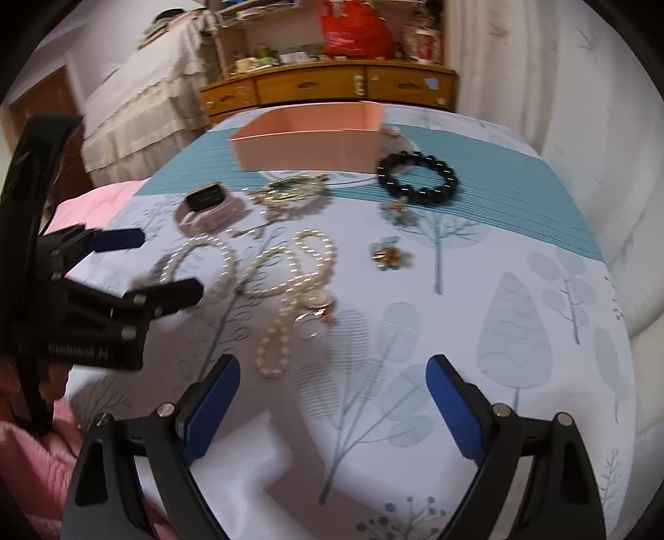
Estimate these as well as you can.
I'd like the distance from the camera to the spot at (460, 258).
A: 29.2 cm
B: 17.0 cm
B: 17.0 cm
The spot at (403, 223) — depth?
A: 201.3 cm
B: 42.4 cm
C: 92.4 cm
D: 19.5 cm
D: 19.5 cm
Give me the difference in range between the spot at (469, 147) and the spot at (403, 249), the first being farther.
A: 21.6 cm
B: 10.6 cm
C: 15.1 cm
B: 10.6 cm
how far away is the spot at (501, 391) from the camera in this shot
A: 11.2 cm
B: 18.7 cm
A: 11.2 cm
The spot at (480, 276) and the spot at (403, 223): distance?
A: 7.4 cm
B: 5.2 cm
A: 7.4 cm
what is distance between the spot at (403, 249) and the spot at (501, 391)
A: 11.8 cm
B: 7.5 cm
A: 11.8 cm
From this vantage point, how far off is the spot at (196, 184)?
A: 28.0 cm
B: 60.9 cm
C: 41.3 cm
A: 28.0 cm
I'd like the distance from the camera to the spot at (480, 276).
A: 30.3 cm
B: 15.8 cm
B: 15.8 cm
